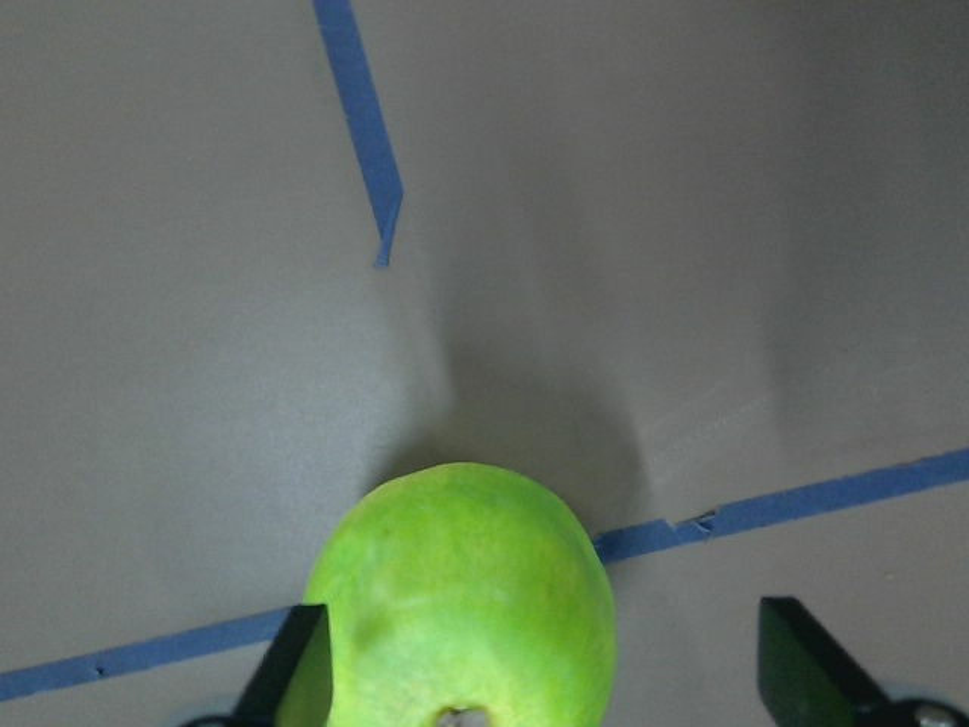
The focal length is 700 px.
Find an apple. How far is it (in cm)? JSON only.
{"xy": [464, 599], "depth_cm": 15.1}
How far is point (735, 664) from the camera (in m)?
0.219
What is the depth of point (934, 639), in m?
0.214
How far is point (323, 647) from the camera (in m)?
0.141
